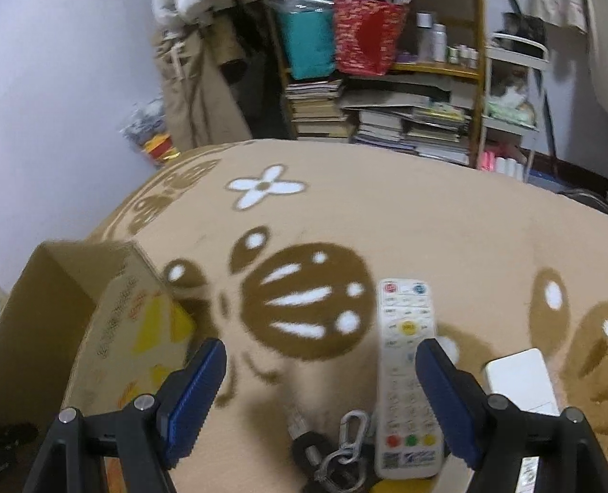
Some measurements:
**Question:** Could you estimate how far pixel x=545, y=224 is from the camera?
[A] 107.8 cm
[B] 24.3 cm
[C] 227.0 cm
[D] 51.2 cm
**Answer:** B

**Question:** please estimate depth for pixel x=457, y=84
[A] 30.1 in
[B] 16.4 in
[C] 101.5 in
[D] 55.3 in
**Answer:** A

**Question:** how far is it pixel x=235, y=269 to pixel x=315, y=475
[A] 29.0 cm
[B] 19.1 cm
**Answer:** B

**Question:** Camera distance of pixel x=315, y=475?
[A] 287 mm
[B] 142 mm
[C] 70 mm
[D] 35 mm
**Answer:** B

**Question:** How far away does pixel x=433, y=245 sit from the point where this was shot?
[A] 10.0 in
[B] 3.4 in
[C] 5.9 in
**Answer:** A

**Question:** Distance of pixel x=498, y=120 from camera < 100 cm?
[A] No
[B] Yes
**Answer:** B

